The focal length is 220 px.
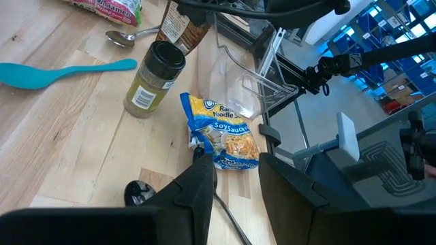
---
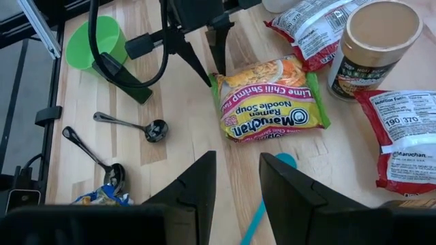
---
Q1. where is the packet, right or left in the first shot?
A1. left

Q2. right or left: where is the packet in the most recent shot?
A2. right

